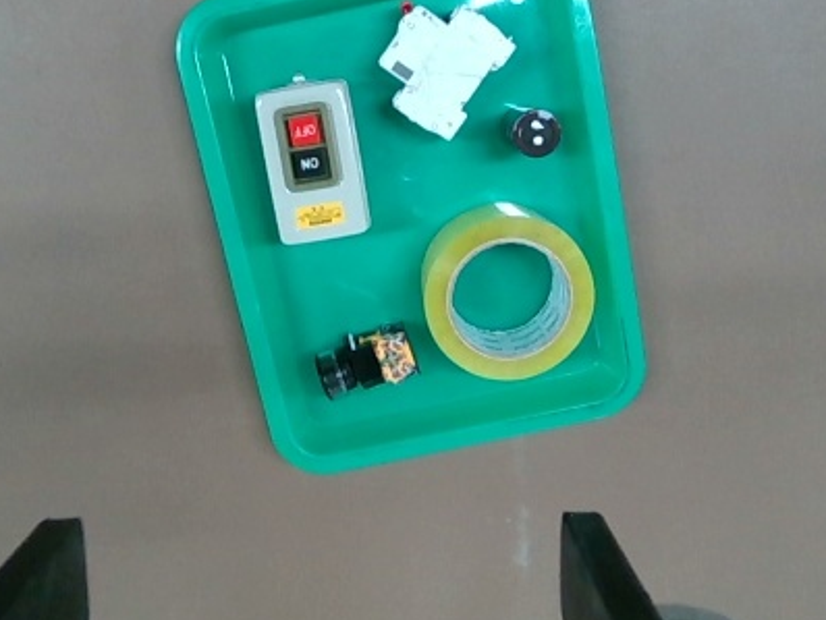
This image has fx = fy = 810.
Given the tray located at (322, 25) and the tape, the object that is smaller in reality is the tape.
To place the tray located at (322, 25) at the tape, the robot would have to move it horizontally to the right in the image.
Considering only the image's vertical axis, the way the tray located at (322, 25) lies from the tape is up.
